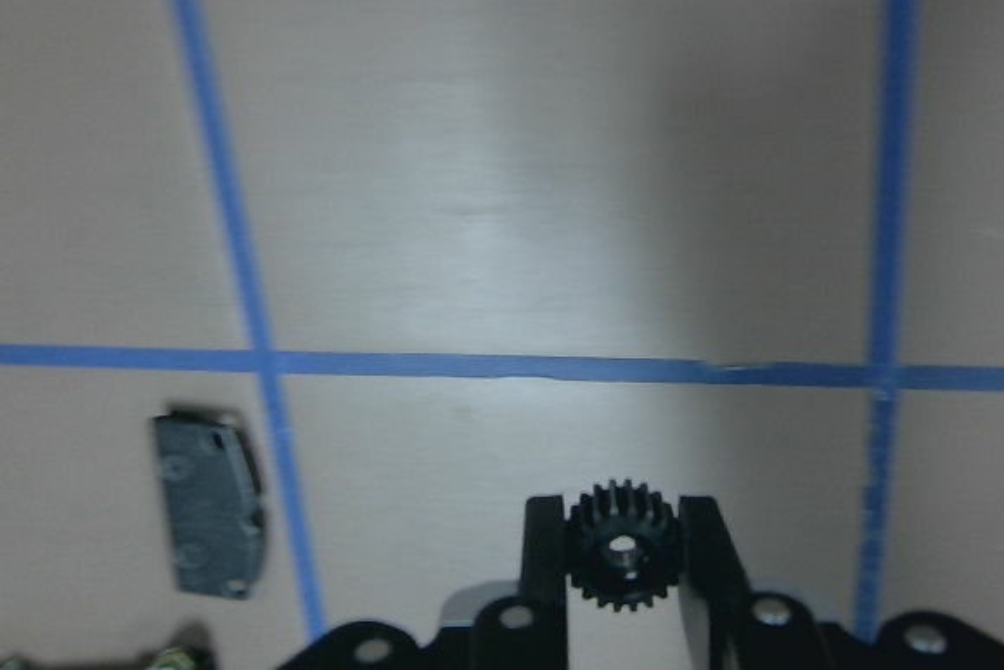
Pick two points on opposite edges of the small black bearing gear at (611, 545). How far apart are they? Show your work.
Actual size: about 2.0 cm
Endpoints: (566, 545), (681, 545)
Size in the image = 681 - 566 = 115 px
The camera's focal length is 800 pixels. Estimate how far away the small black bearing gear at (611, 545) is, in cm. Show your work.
Distance = focal length * actual size / size in the image = 800 * 2.0 / 115 = 13.9 cm
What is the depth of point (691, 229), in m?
0.276
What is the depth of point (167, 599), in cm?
35.7
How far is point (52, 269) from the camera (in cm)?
30.9
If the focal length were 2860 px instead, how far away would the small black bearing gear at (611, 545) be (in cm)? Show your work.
Distance = focal length * actual size / size in the image = 2860 * 2.0 / 115 = 49.7 cm
